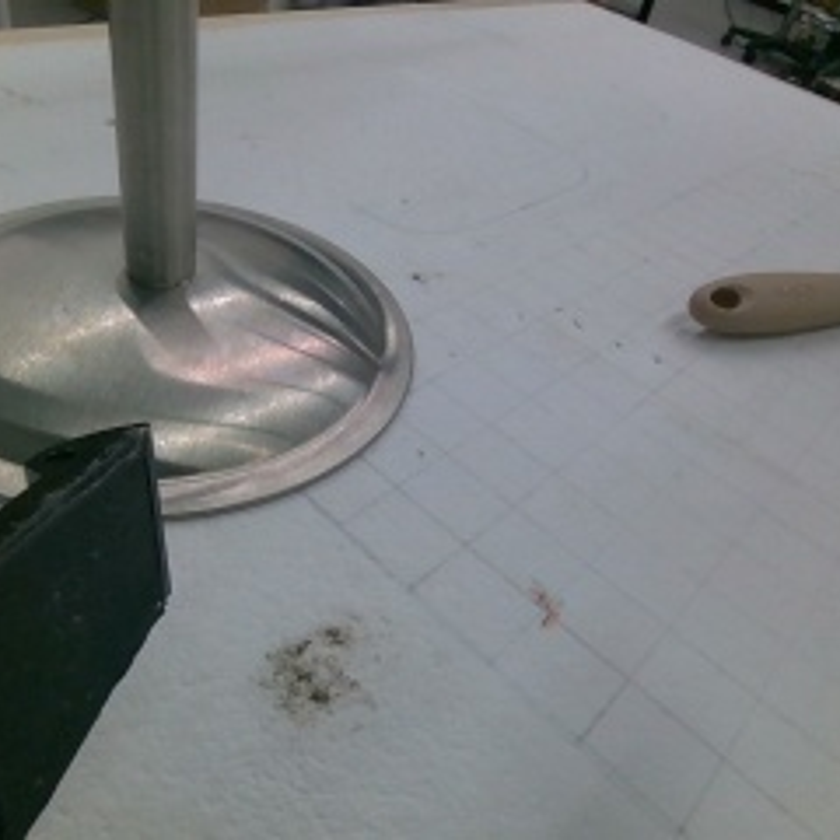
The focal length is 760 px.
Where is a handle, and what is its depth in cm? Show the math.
Pixel: (750, 306)
Opposite edges: (799, 274), (799, 330)
Size in pixels = 330 − 274 = 56 px
Real size ≈ 2.1 cm
Distance from the camera = focal length × real size ÷ size in pixels = 760 × 2.1 ÷ 56 = 28.5 cm
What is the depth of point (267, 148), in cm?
32.8
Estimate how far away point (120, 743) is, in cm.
13.5
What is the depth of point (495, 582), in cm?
17.9
